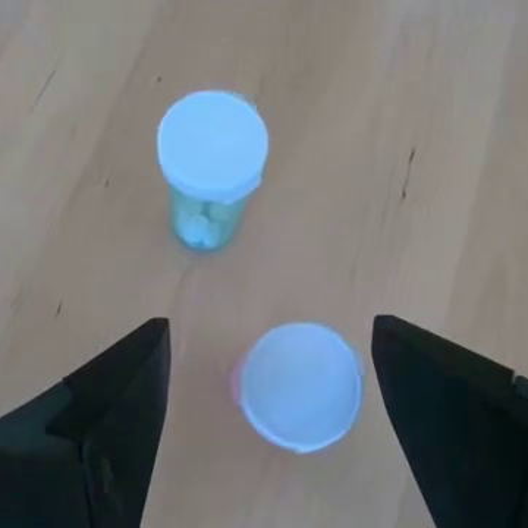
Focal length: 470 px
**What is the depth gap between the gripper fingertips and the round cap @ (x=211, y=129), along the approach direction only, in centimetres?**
Around 2.1 centimetres to go.

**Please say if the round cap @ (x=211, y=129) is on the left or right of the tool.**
The answer is left.

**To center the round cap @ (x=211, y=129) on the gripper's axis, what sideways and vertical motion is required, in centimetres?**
It's 1.5 centimetres left and 4.6 centimetres up in the gripper's frame.

